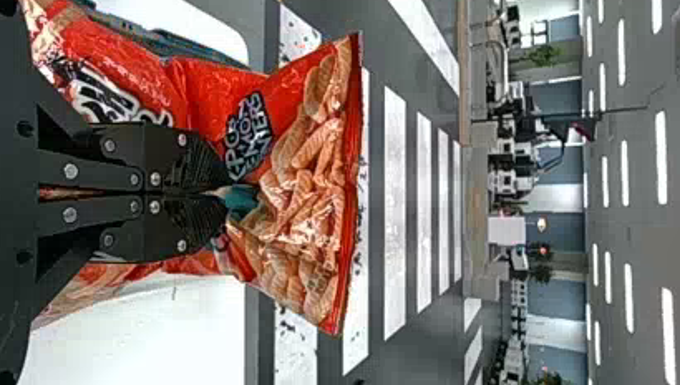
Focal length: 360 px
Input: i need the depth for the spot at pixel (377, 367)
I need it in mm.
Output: I'd say 2955 mm.
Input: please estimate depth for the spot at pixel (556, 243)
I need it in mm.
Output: The camera is 12907 mm from the spot at pixel (556, 243).
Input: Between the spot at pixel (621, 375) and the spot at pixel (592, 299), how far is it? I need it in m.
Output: Estimated: 4.018 m.
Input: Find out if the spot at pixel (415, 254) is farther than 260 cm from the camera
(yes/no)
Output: Yes
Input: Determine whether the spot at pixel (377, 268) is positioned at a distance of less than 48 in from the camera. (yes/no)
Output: No
